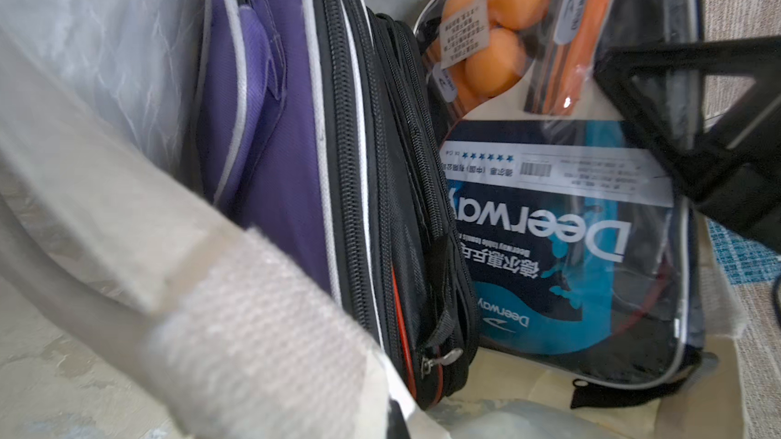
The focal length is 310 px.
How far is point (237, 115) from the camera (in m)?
0.135
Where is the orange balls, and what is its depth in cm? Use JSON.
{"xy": [497, 59], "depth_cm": 19.8}
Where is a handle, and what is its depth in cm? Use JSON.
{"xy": [251, 333], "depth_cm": 5.7}
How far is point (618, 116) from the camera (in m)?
0.164
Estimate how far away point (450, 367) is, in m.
0.174
